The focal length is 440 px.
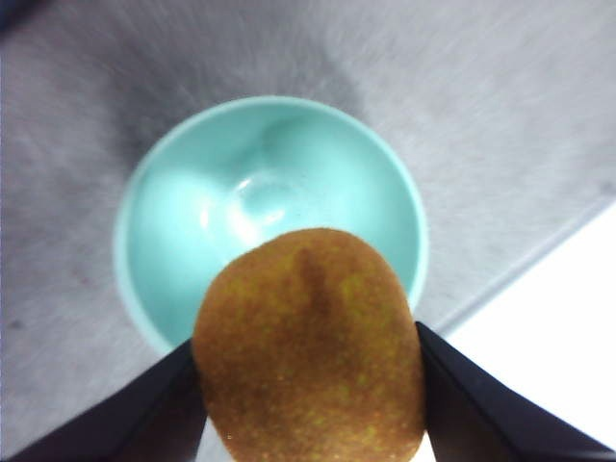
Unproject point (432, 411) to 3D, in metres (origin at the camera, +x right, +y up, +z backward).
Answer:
(0.027, -0.042, -0.102)

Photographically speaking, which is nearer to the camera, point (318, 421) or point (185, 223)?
point (318, 421)

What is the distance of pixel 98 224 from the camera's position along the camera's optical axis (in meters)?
0.218

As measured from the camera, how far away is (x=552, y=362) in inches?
10.06

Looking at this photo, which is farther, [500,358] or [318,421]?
[500,358]

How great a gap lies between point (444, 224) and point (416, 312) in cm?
5.1

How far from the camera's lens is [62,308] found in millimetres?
227

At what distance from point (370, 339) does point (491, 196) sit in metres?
0.165

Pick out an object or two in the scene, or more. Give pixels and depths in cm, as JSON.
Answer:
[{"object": "bowl", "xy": [184, 232], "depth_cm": 20.6}, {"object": "golden oval fruit", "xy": [310, 349], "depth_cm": 9.0}]

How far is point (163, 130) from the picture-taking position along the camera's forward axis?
0.211m

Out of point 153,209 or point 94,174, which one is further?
point 94,174

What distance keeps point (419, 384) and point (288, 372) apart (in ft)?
0.100

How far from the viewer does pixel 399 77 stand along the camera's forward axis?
0.700 ft

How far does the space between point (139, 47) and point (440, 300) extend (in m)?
0.198

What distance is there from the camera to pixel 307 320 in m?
0.090

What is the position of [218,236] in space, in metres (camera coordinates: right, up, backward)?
(-0.049, -0.002, -0.222)

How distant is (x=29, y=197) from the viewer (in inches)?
8.38

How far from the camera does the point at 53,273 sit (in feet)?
0.730
